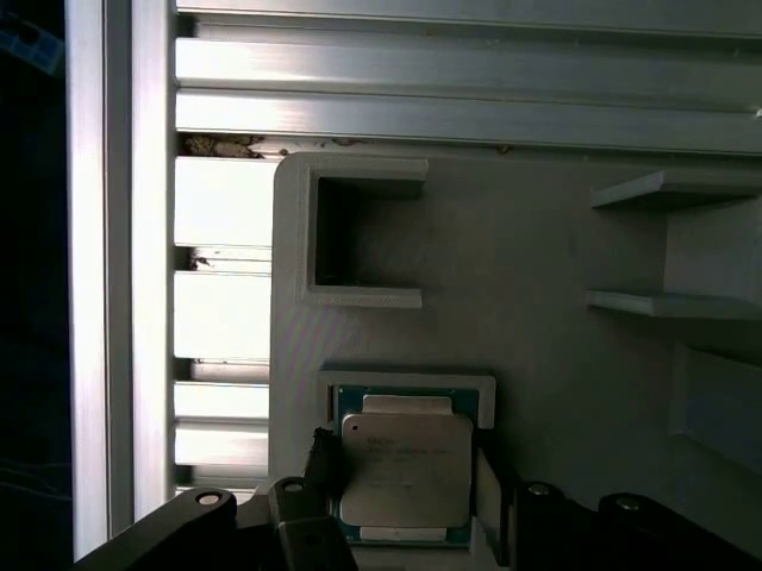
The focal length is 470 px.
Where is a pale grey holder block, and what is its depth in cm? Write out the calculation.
Location: (331, 183)
Opposite edges: (346, 305), (351, 156)
Apparent size = √((351 - 346)² + (305 - 156)²) = 149 px
Physical size ≈ 3.9 cm
Distance = focal length × physical size / apparent size = 470 × 3.9 / 149 = 12.3 cm
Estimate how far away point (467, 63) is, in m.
0.16
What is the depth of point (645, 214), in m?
0.16
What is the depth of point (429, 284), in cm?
16.1
